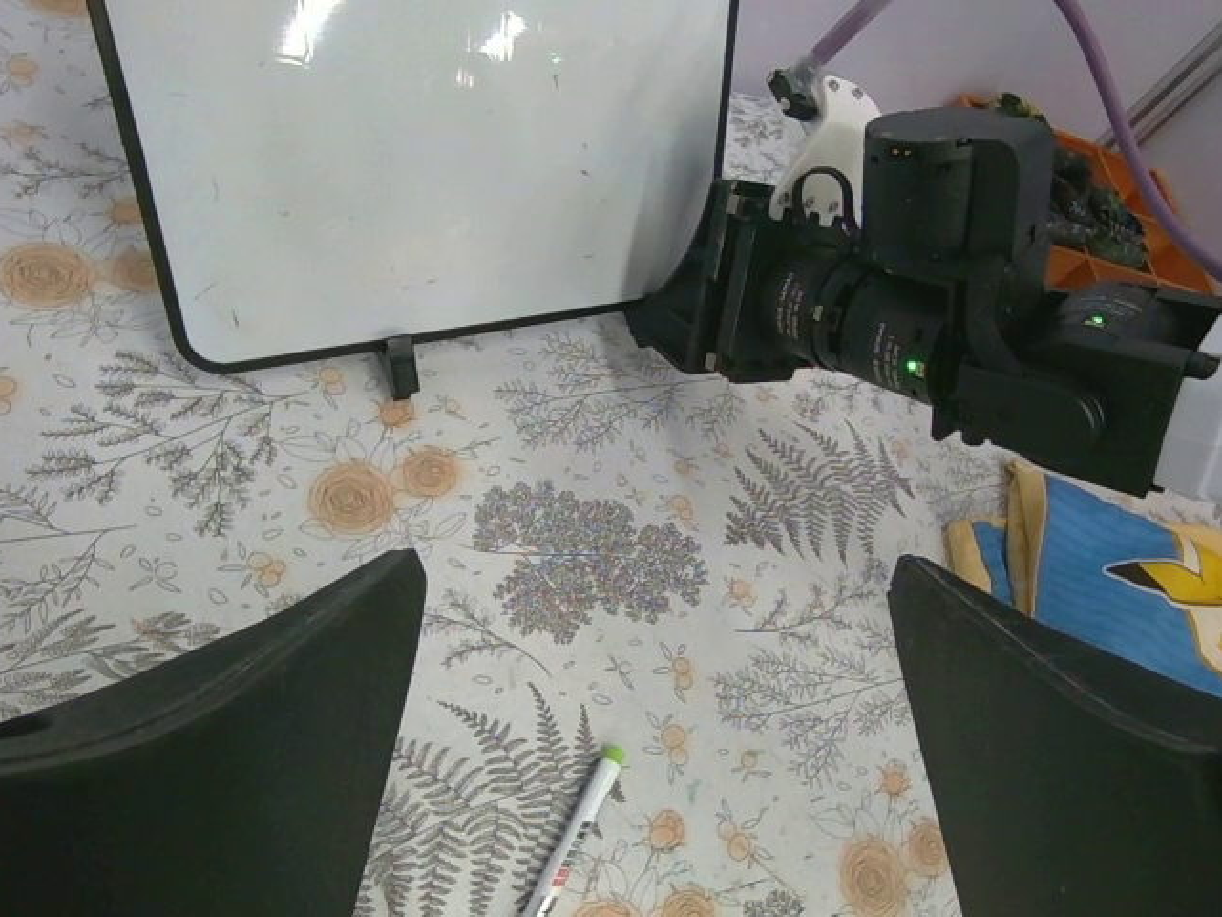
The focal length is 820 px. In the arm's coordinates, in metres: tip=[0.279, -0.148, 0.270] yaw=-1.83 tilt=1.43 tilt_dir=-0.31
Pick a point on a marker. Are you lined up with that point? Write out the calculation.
Marker: at (552, 879)
Where the gripper would land if lowered vertically: (437, 797)
Gap right in the picture ≈ 0.053 m
Gap up in the picture ≈ -0.031 m
Picture right, in the arm's axes = (cos(yaw), sin(yaw)) = (cos(-1.83), sin(-1.83)) = (-0.256, -0.967)
Picture up, in the arm's axes = (-sin(yaw), cos(yaw)) = (0.967, -0.256)
Move = gap right · picture right + gap up · picture up = 0.053 · (-0.256, -0.967) + (-0.031) · (0.967, -0.256) = (-0.044, -0.043) m
New position = tip + move = (0.279, -0.148) + (-0.044, -0.043) = (0.235, -0.191) m
Distance to move = √((-0.044)² + (-0.043)²) = 0.062 m
Lined up (within 0.02 m)? 0.062 ≥ 0.02, so no
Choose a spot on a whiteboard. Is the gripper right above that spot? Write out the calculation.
Whiteboard: at (422, 163)
Where the gripper would land if lowered vertically: (437, 797)
Gap right in the picture ≈ -0.063 m
Gap up in the picture ≈ 0.264 m
Picture right, in the arm's axes = (cos(yaw), sin(yaw)) = (cos(-1.83), sin(-1.83)) = (-0.256, -0.967)
Picture up, in the arm's axes = (-sin(yaw), cos(yaw)) = (0.967, -0.256)
Move = gap right · picture right + gap up · picture up = -0.063 · (-0.256, -0.967) + 0.264 · (0.967, -0.256) = (0.271, -0.007) m
New position = tip + move = (0.279, -0.148) + (0.271, -0.007) = (0.550, -0.155) m
Distance to move = √(0.271² + (-0.007)²) = 0.271 m
Lined up (within 0.02 m)? 0.271 ≥ 0.02, so no
